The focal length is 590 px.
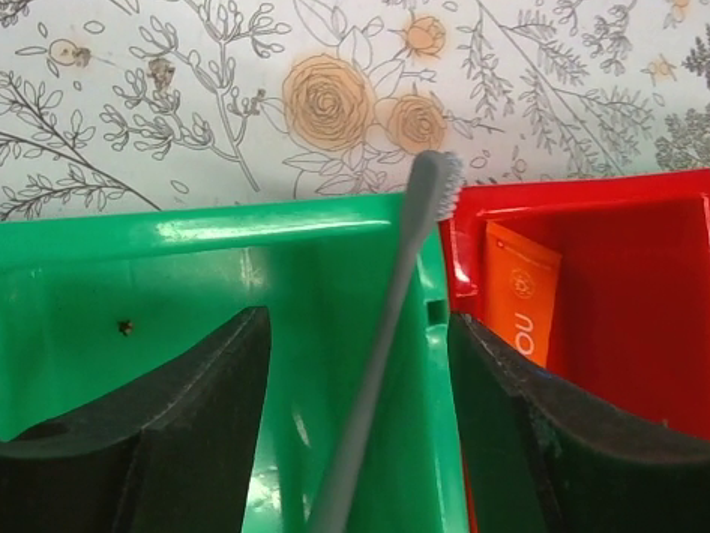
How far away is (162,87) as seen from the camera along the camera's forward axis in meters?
0.213

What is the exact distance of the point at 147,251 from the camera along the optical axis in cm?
13.8

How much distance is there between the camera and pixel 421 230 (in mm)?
156

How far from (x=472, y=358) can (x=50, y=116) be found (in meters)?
0.166

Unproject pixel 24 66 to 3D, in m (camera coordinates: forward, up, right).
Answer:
(0.196, 0.067, -0.111)

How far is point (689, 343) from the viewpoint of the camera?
0.223 metres

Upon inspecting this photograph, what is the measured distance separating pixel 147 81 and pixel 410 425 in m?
0.150

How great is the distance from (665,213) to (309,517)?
0.176 meters

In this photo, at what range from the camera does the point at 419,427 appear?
17.0 cm

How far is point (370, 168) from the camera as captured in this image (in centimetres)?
24.4

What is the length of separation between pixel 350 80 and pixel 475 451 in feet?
0.559

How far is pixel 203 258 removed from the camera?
0.216 m

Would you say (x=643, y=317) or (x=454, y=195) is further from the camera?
(x=643, y=317)

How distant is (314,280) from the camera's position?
23.2 cm

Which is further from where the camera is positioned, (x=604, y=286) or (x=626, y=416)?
(x=604, y=286)

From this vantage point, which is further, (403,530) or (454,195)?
(403,530)

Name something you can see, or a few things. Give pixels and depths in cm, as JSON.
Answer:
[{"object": "green bin", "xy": [120, 281], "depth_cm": 20.3}, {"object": "grey toothbrush", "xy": [379, 365], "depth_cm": 17.5}]

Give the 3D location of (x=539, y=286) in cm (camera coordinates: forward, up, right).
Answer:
(26.2, -0.9, 8.3)
